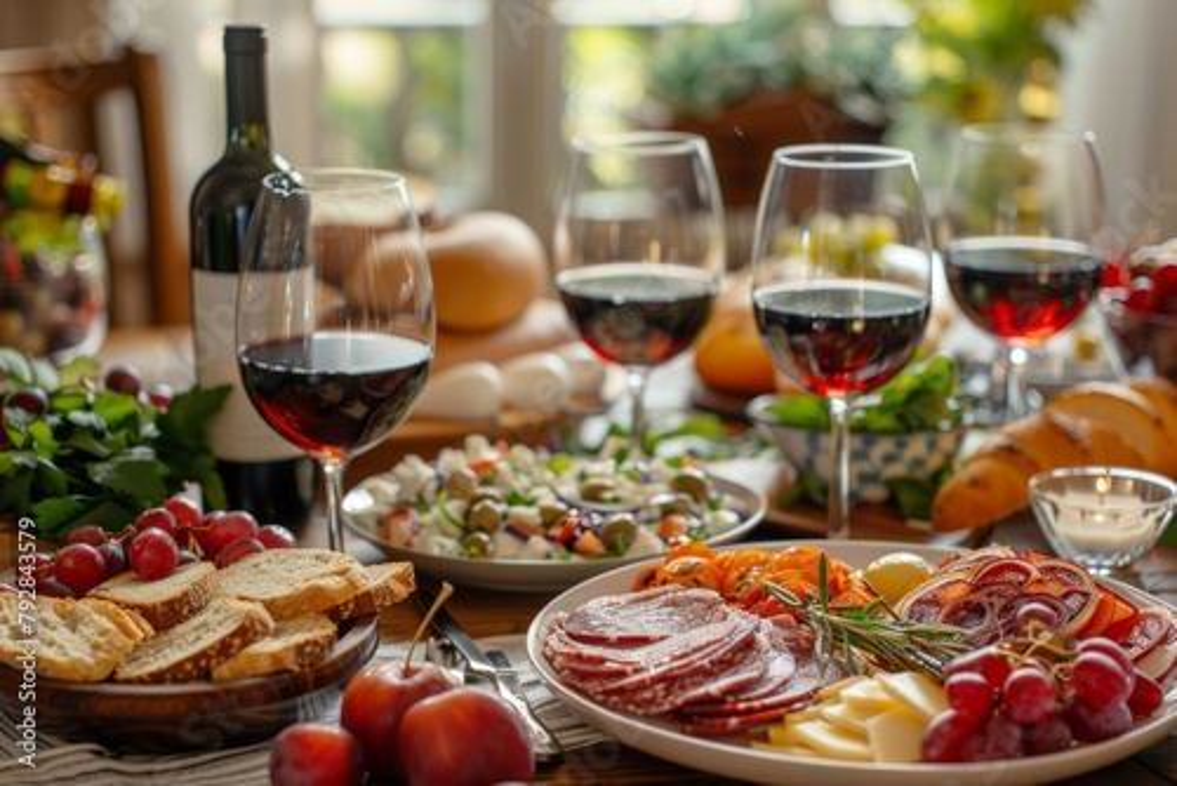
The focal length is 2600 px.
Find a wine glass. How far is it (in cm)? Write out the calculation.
Position in the image: (841, 276)
Endpoints: (841, 149), (841, 535)
Span in pixels = 535 - 149 = 386 px
Actual span: about 22.3 cm
Distance from the camera = focal length * actual span / span in pixels = 2600 * 22.3 / 386 = 150.2 cm
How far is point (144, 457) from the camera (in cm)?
149.8
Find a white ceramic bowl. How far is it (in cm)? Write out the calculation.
Position in the image: (862, 453)
Endpoints: (749, 420), (949, 462)
Span in pixels = sqrt((949 - 749)^2 + (462 - 420)^2) = 204 px
Actual span: about 12.7 cm
Distance from the camera = focal length * actual span / span in pixels = 2600 * 12.7 / 204 = 161.9 cm
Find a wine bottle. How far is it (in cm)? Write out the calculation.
Position in the image: (217, 295)
Endpoints: (227, 27), (255, 516)
Span in pixels = sqrt((255 - 227)^2 + (516 - 27)^2) = 490 px
Actual span: about 28.5 cm
Distance from the camera = focal length * actual span / span in pixels = 2600 * 28.5 / 490 = 151.2 cm
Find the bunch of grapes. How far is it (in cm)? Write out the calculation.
Position in the image: (154, 547)
Endpoints: (36, 570), (286, 528)
Span in pixels = sqrt((286 - 36)^2 + (570 - 528)^2) = 254 px
Actual span: about 13.1 cm
Distance from the camera = focal length * actual span / span in pixels = 2600 * 13.1 / 254 = 134.1 cm
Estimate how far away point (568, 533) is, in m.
1.479
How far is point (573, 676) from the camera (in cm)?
126.7
